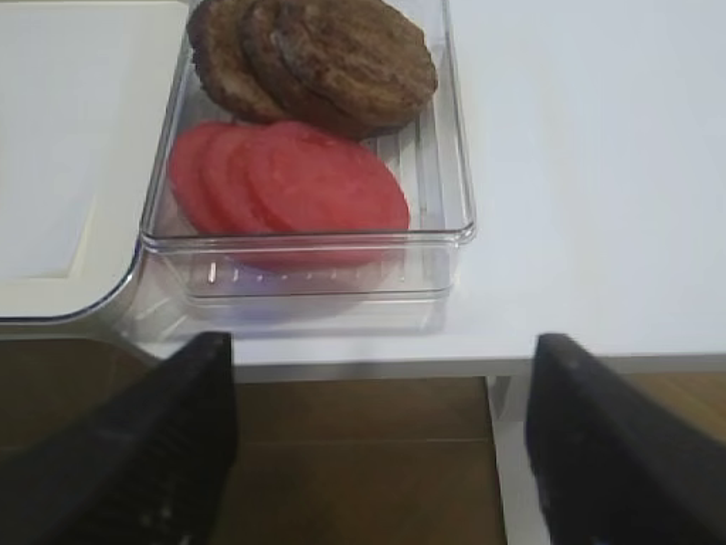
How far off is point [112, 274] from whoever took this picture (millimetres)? I'd say 322 millimetres.
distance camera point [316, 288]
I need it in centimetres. Somewhere near 30.9 centimetres.
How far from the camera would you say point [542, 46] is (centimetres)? Around 40.8 centimetres.
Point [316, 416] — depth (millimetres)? 1164 millimetres from the camera.
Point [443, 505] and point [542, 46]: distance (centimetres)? roughly 83.4 centimetres
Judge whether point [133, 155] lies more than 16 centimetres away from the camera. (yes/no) Yes.
